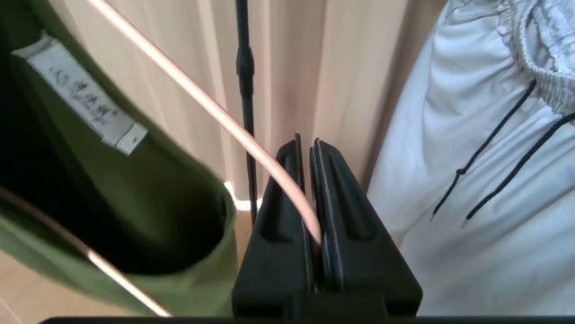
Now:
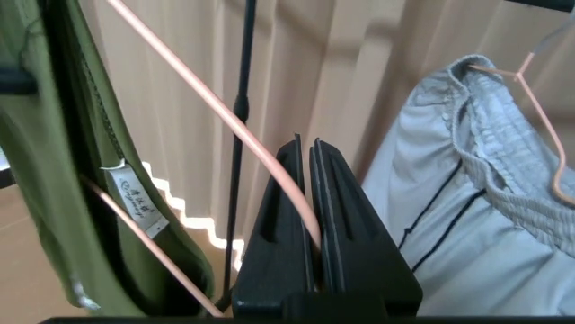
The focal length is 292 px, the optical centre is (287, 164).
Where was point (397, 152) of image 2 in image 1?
[433, 83]
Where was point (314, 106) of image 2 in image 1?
[323, 46]
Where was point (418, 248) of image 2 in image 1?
[475, 189]
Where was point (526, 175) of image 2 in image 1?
out of view
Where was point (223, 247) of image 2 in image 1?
[247, 208]
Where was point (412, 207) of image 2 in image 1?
[461, 144]
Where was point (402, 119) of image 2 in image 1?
[436, 43]
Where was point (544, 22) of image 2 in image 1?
out of view
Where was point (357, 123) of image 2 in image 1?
[379, 57]
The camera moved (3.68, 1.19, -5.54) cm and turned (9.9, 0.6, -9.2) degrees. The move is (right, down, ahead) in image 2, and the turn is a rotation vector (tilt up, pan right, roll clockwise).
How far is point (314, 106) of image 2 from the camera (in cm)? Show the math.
Match in image 1: (323, 46)
Lens distortion: small
With the camera's turn undone = (323, 46) rotated by (-9.9, -0.6, 9.2) degrees = (332, 108)
Shift in x = 332 − 314 = 18 px
Pixels from centre = 332 − 287 = 45 px
Depth = (focal length × move right − pixels from centre × move ahead) ÷ shift = (292 × 3.68 − 45 × (-5.54)) ÷ 18 = (1074.56 − (-249.3)) ÷ 18 = 1323.86 ÷ 18 = 73.5 cm
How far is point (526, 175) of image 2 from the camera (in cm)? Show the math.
Match in image 1: out of view, so can't triangulate
Depth by eye ≈ 29.4 cm
